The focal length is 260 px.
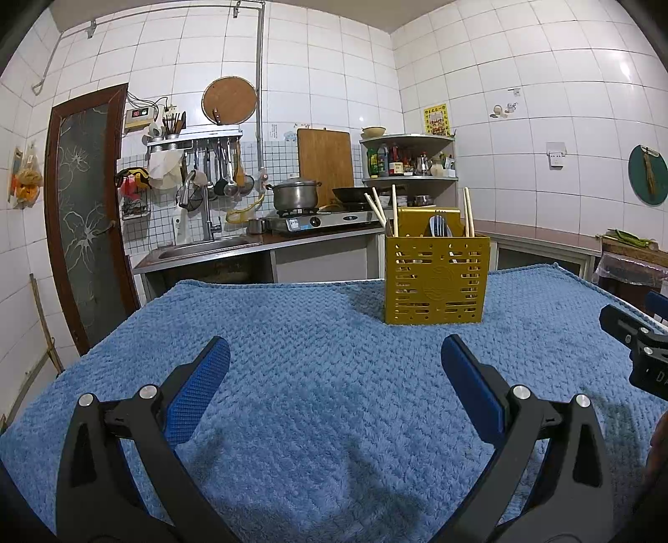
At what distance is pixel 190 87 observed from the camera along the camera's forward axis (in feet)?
3.77

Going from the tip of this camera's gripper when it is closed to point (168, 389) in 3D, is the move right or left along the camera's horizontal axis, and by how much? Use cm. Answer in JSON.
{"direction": "left", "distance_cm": 5.4}

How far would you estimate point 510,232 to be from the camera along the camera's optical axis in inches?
43.71

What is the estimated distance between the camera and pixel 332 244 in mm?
1305

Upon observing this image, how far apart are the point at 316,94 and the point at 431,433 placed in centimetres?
202.2

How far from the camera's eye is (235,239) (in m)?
1.32

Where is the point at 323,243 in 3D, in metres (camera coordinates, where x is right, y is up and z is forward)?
(-0.051, 0.113, 1.273)

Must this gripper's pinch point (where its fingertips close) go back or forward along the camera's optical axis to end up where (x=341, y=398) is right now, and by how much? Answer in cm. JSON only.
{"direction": "forward", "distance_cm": 9.4}

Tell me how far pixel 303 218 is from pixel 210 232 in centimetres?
56.0

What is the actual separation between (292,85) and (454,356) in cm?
195.9

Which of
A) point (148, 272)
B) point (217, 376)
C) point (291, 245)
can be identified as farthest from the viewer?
point (291, 245)

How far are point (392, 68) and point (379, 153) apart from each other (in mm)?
1046

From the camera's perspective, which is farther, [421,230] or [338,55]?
[338,55]

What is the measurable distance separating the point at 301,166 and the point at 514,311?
1.58 metres

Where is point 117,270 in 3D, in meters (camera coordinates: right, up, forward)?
(-1.308, -0.021, 1.159)

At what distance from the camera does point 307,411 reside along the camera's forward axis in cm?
21.0

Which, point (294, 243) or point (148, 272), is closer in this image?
point (148, 272)

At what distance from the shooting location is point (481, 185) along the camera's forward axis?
159.5 centimetres

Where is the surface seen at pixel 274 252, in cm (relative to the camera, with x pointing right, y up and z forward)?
(-26.1, 6.0, 111.7)

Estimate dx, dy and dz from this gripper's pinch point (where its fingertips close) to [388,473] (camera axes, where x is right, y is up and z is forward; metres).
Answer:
(0.039, -0.114, 0.009)

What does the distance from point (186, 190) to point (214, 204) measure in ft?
1.04

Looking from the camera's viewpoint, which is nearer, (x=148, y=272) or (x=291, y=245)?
(x=148, y=272)

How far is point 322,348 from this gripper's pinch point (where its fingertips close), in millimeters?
196

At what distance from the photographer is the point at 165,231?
129.4 centimetres

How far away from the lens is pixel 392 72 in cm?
189.9

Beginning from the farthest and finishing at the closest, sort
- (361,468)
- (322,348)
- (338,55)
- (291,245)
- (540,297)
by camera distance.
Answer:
(338,55) → (291,245) → (540,297) → (322,348) → (361,468)

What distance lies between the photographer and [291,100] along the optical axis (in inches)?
59.89
